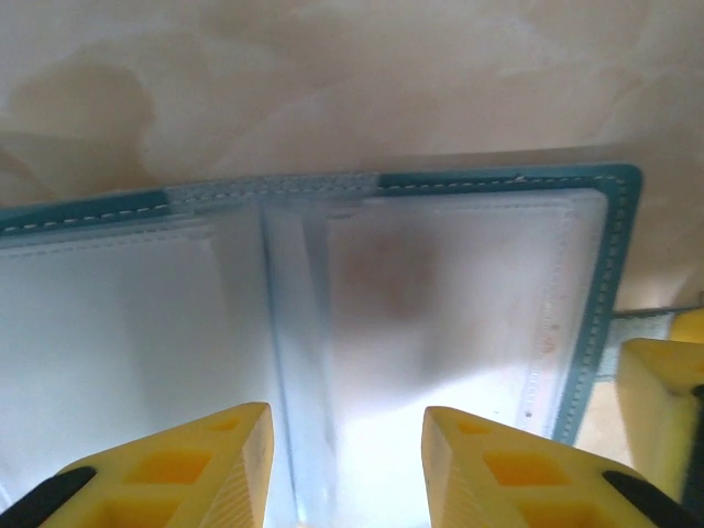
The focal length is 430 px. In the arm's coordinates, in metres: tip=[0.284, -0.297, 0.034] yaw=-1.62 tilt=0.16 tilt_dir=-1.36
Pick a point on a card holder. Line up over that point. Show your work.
Card holder: pixel (353, 301)
Spot straight below the gripper: (338, 377)
Offset right in the picture ≈ 0.004 m
Offset up in the picture ≈ 0.021 m
Picture right, in the arm's axes = (cos(yaw), sin(yaw)) = (cos(-1.62), sin(-1.62)) = (-0.049, -0.999)
Picture up, in the arm's axes = (-sin(yaw), cos(yaw)) = (0.999, -0.049)
Move = offset right × picture right + offset up × picture up = 0.004 × (-0.049, -0.999) + 0.021 × (0.999, -0.049) = (0.021, -0.005) m
Goal = tip + move = (0.284, -0.297) + (0.021, -0.005) = (0.305, -0.302) m
Distance to move = √(0.021² + (-0.005)²) = 0.022 m
Lined up before moving (within 0.02 m)? 0.022 ≥ 0.02, so no
